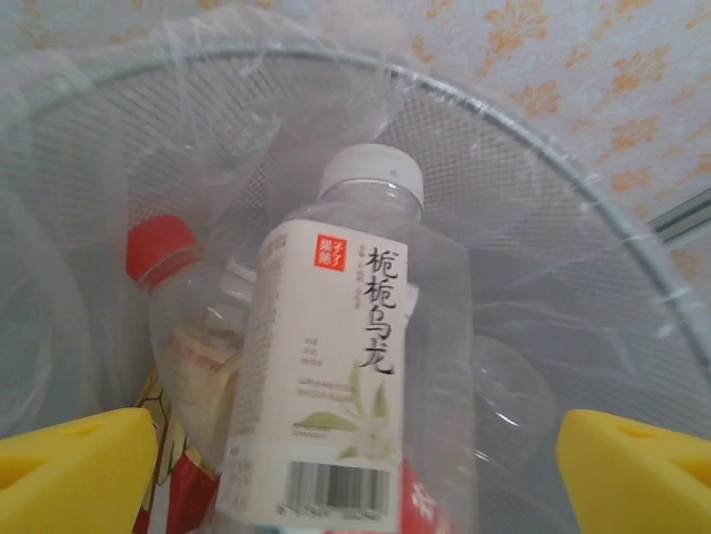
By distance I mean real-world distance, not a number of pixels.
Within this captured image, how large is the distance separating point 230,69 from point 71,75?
0.163 feet

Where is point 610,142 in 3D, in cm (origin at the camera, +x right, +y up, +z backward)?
(29.4, 14.1, -49.0)

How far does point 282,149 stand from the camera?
18.8cm

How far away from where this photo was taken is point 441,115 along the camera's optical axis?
0.634ft

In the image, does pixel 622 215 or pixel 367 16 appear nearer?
pixel 622 215

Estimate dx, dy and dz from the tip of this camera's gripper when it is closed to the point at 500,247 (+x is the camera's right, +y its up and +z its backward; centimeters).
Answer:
(8.1, 4.6, -14.5)

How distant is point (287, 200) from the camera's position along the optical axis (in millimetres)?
220

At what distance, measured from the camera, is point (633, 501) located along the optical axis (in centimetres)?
7.3

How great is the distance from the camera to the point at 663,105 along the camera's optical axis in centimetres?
44.3

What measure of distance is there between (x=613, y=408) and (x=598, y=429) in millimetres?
144

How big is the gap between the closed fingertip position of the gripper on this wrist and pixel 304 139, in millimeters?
131

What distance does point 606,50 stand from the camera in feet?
1.251

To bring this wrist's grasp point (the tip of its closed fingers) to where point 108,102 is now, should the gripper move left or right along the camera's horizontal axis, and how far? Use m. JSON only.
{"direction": "left", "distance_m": 0.071}

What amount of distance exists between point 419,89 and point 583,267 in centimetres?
11.5

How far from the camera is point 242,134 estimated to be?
0.561 ft

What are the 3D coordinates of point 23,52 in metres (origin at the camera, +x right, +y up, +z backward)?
(-0.261, 0.172, -0.346)

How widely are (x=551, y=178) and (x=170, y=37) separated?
0.548ft

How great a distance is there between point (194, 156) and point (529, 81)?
1.164 ft

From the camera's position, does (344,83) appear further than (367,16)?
No

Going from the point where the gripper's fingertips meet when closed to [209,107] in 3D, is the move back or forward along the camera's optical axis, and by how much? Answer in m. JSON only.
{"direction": "forward", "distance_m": 0.059}

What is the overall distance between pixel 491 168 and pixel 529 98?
10.45 inches

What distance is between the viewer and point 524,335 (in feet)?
0.795

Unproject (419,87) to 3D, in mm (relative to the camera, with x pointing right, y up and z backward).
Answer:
(29, 76, -183)

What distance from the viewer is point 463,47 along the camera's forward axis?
0.370 metres

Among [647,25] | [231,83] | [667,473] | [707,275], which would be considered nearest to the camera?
[667,473]

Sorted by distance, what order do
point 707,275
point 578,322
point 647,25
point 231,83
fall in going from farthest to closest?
point 707,275
point 647,25
point 578,322
point 231,83

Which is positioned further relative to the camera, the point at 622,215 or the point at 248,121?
the point at 622,215
